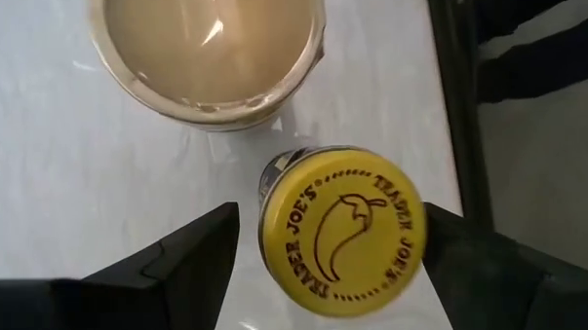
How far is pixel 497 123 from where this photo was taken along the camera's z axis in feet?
3.32

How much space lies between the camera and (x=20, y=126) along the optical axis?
0.589 feet

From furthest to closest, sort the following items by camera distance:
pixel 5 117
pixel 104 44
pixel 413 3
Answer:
pixel 413 3 > pixel 5 117 > pixel 104 44

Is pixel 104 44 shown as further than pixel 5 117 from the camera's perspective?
No

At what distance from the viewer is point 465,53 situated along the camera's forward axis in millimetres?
213

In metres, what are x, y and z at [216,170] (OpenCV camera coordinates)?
(-0.047, 0.004, 0.195)

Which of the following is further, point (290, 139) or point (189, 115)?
point (290, 139)

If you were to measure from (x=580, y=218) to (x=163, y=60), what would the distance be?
1.44 metres

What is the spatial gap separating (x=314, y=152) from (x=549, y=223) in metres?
1.32

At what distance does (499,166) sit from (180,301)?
1193 millimetres

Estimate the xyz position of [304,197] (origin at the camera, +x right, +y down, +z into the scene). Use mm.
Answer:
(3, 8, 81)

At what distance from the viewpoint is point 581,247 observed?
1.07 meters

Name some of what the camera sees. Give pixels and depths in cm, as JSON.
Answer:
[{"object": "yellow-lidded jar", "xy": [341, 229], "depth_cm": 8.3}, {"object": "tan-lidded jar", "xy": [210, 54], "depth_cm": 8.2}]

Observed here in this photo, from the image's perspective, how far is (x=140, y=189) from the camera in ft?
0.62

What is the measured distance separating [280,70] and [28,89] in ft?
0.57

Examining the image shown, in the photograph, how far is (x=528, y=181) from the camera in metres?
1.04

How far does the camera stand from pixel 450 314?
0.276ft

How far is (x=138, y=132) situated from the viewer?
188mm
